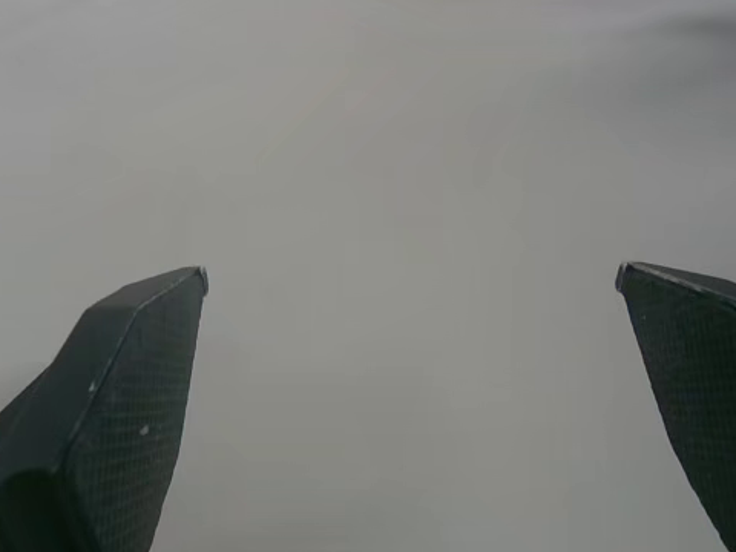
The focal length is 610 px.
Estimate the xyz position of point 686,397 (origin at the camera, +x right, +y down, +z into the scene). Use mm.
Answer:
(44, 17, 86)

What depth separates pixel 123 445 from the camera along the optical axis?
0.068m

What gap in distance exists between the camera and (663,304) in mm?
92

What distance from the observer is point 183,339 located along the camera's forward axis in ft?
0.297

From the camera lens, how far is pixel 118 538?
0.217ft

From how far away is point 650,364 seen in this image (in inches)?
3.76

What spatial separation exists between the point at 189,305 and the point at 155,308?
15 millimetres

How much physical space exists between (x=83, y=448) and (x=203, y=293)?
4.4cm

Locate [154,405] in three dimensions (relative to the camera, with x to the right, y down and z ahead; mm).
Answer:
(-27, 16, 77)

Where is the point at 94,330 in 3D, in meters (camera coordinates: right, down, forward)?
(-0.032, 0.006, 0.071)

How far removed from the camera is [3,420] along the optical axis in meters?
0.061

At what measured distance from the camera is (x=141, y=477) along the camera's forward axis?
0.072 meters

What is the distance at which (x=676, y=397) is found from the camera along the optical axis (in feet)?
0.289

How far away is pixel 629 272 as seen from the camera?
0.102 metres
